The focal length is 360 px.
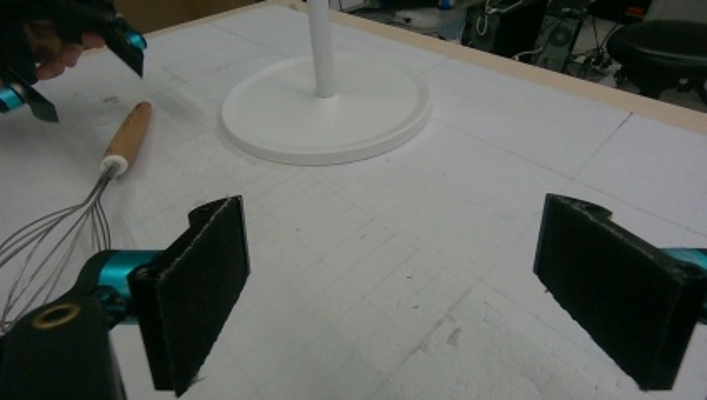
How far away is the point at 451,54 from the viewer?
17.88 inches

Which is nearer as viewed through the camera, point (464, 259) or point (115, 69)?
point (464, 259)

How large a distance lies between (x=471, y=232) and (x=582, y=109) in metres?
0.20

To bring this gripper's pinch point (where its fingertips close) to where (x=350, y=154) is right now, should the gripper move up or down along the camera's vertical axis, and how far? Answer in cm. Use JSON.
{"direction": "up", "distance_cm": 4.3}

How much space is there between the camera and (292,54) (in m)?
0.47

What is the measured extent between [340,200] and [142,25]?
6.103ft

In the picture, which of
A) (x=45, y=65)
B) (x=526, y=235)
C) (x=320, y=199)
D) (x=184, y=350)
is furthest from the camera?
(x=45, y=65)

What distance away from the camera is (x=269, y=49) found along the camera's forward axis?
0.49 meters

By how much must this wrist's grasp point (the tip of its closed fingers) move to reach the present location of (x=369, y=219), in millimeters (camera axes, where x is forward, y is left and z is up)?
(136, -2, -7)

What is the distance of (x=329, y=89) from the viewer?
0.35m

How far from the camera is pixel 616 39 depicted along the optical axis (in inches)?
39.55

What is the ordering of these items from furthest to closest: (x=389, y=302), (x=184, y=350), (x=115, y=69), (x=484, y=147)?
(x=115, y=69) → (x=484, y=147) → (x=389, y=302) → (x=184, y=350)

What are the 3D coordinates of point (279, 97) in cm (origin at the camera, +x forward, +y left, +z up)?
(36.6, 7.5, 10.3)

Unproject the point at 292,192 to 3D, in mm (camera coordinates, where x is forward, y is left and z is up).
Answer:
(273, 46, 5)

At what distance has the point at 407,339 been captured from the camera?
7.27 inches

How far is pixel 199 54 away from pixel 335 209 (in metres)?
0.37

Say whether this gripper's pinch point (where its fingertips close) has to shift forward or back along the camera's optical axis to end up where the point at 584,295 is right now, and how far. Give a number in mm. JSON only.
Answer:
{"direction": "back", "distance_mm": 33}

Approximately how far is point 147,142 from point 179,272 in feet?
1.05

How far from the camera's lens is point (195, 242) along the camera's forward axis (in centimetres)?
7.2

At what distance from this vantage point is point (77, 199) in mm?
281

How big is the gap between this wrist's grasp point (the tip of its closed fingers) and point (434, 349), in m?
0.10

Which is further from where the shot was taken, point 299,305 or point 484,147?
point 484,147

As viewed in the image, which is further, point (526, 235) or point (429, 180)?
point (429, 180)

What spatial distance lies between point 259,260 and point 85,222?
141 mm

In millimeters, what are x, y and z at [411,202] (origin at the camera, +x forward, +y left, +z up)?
(258, -41, -2)

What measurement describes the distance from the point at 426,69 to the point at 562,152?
0.19 metres

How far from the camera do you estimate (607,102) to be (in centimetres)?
35.0
